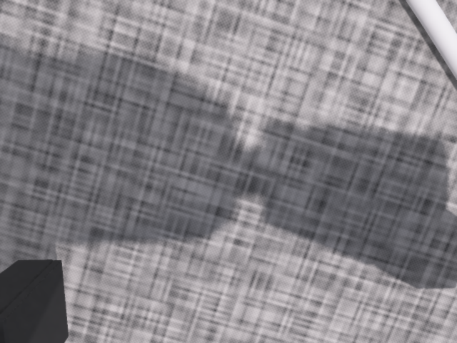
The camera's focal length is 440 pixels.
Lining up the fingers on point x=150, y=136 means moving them 3.1 cm left and 3.9 cm up.
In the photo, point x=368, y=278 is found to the right of the gripper.
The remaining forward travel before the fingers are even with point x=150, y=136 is 1.3 cm.
